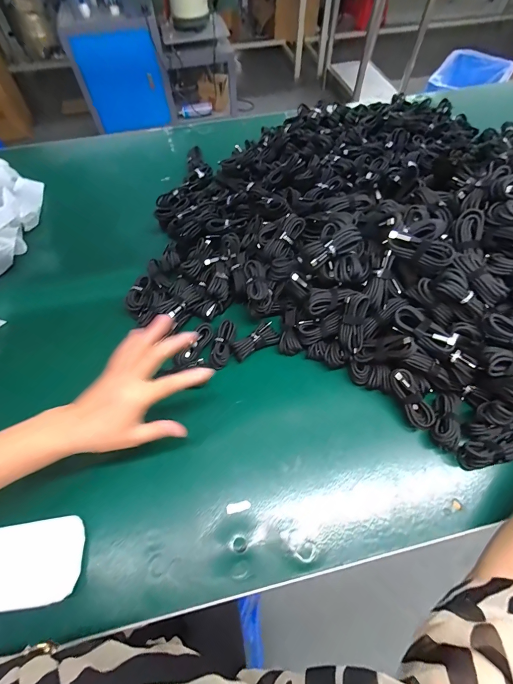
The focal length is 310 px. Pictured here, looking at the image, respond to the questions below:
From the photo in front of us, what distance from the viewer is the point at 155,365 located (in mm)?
354

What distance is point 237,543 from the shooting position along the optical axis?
0.37m

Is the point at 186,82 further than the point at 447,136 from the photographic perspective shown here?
Yes

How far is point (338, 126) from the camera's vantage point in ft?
2.31

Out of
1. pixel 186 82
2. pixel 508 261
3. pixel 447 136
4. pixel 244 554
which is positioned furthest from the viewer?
pixel 186 82

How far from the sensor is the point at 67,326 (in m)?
0.58

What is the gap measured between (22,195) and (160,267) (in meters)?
0.38

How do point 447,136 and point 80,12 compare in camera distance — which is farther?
point 80,12

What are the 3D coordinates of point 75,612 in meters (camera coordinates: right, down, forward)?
(-0.194, 0.290, 0.335)

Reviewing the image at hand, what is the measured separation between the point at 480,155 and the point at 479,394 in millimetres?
430

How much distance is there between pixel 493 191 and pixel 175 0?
2209 millimetres

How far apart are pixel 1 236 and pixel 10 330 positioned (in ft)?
0.60

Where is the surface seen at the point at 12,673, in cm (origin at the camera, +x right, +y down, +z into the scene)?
(-16.7, 22.7, 21.5)

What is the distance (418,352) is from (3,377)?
2.202 ft

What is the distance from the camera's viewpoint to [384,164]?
22.10 inches

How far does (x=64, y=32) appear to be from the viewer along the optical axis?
1568 millimetres

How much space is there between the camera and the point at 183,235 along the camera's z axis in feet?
1.91

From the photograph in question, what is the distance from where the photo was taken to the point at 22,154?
2.363 ft

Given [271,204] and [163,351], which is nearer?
[163,351]

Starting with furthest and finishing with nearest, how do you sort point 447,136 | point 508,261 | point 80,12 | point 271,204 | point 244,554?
point 80,12 > point 447,136 > point 271,204 > point 508,261 > point 244,554

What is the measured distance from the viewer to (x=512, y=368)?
1.269ft

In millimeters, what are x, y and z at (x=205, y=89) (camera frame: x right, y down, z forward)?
(-325, -1612, 2001)

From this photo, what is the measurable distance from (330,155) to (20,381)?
72.0 cm
